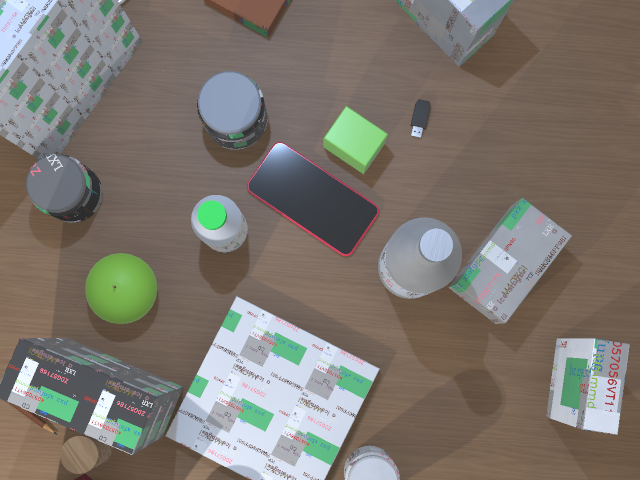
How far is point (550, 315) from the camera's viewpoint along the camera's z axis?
4.218 feet

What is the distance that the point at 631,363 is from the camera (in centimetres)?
128.0

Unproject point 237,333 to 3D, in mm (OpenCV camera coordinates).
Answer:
(-96, 108, 1264)

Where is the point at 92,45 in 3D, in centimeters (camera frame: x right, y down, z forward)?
(-24.5, -20.9, 117.2)

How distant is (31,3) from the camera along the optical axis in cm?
101.6

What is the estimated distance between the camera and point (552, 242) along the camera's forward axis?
1.219 metres

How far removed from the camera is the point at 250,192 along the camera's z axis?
50.88 inches

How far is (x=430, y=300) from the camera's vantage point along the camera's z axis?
1.288m

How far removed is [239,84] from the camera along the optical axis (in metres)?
1.212

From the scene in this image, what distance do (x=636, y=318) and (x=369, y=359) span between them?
0.318 m

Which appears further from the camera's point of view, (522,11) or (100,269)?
(522,11)

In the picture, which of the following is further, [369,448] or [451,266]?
[369,448]

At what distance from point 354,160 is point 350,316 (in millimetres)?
185

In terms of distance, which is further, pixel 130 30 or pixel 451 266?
pixel 130 30

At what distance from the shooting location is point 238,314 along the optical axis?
4.152 feet

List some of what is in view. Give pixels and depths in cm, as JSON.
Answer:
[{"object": "block", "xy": [355, 140], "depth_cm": 124.1}, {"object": "phone", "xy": [312, 199], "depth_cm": 129.0}]

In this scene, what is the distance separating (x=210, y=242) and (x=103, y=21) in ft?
0.855

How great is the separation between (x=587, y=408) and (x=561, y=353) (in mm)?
153
